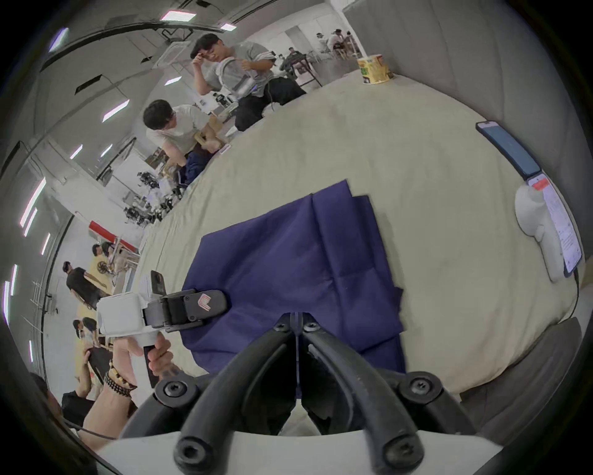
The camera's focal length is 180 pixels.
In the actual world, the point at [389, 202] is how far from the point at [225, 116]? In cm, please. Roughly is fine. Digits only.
801
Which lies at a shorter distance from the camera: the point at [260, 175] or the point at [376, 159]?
point at [376, 159]
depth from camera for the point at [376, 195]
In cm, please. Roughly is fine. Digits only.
24
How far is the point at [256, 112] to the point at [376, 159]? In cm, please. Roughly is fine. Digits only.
114
